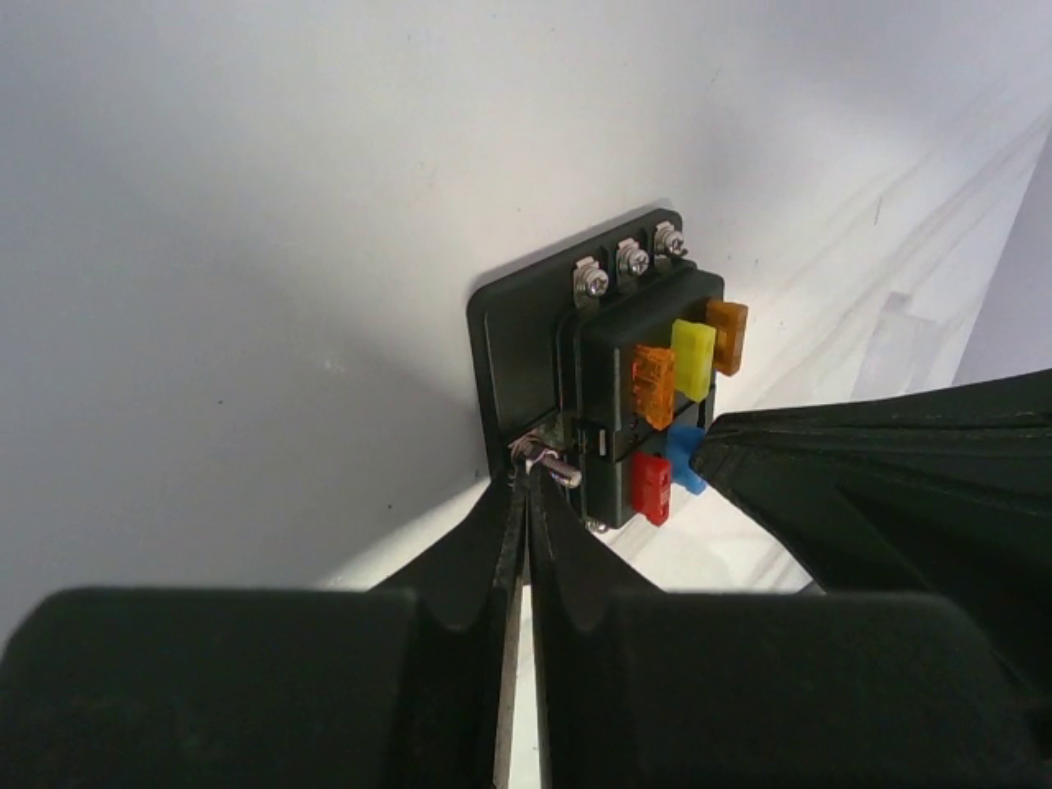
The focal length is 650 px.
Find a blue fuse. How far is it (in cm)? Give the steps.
Pixel: (682, 461)
Opposite edges: (683, 424), (687, 489)
Span in the image = √((687 - 683)² + (489 - 424)²) = 65 px
Physical span ≈ 1.7 cm
Distance = focal length × physical span / span in the image = 650 × 1.7 / 65 = 17.0 cm
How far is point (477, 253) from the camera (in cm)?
12.7
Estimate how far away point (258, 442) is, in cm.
10.8
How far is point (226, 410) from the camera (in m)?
0.102
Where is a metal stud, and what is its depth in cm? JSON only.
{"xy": [556, 467], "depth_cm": 14.6}
